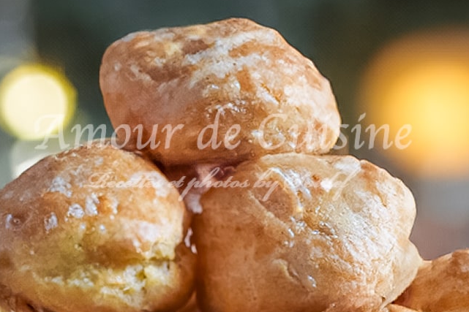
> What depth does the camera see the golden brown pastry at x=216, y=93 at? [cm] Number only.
26.4
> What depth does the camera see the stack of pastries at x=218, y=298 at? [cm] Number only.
26.6
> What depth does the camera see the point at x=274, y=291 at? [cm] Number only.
26.0
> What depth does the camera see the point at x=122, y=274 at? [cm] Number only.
26.0
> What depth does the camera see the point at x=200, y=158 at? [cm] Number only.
26.9
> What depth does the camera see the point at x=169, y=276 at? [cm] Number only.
26.4
